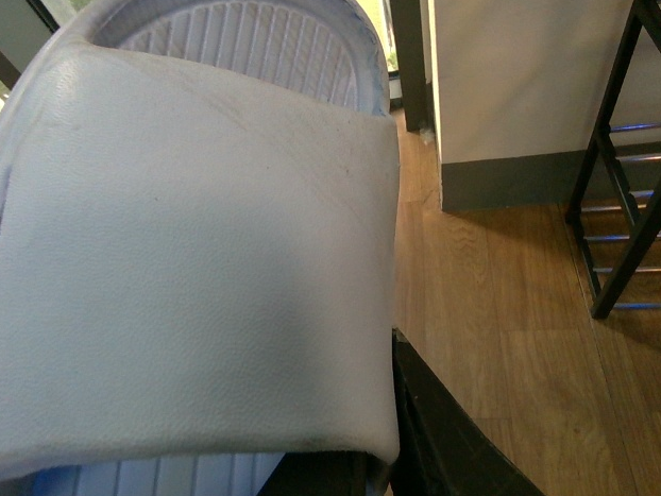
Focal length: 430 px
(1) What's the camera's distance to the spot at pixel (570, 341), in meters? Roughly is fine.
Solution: about 0.60 m
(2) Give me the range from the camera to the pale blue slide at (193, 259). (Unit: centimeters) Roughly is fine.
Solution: about 6 cm
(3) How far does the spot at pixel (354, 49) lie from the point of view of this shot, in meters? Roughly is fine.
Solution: about 0.12 m
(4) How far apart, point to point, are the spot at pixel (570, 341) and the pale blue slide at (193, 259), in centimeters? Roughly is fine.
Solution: about 66 cm
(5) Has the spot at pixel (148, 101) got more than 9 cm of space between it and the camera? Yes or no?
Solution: no
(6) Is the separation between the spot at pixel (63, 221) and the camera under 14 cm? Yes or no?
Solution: yes
